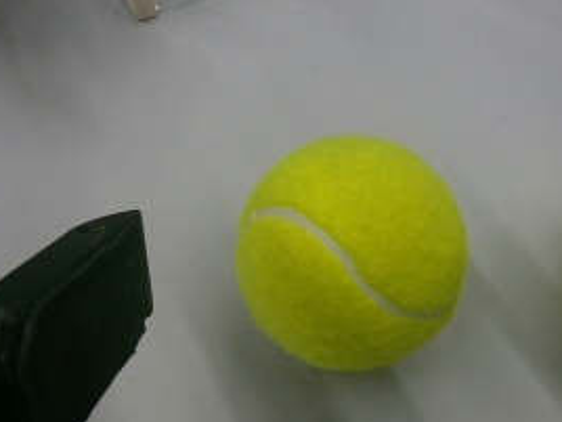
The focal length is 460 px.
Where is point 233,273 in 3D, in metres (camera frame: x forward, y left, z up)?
(0.168, 0.016, -0.023)

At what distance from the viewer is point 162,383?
0.152m

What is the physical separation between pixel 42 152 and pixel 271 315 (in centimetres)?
13.7

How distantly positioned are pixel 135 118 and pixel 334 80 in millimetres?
91

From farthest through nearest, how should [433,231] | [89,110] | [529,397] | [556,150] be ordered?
1. [89,110]
2. [556,150]
3. [529,397]
4. [433,231]

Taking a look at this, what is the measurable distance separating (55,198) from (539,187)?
0.194 metres

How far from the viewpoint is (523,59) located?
21.2cm

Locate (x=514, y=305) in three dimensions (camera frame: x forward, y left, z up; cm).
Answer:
(15.5, -8.3, -3.4)

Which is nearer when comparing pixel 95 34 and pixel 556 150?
pixel 556 150

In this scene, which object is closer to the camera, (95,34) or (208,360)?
(208,360)

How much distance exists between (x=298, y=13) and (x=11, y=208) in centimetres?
15.9

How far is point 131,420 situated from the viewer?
0.147 m

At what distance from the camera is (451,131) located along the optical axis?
0.633 feet

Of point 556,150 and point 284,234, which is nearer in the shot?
point 284,234

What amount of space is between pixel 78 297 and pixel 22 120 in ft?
0.558

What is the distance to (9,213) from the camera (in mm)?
186

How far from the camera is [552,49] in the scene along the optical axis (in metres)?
0.215

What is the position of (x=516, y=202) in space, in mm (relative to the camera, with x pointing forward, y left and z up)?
(174, -95, 3)

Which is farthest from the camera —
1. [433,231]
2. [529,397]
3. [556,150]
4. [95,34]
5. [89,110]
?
[95,34]

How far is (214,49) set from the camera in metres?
0.224

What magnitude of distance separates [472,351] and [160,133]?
0.151m

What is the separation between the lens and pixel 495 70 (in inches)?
8.23

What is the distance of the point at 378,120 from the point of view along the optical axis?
7.78 inches
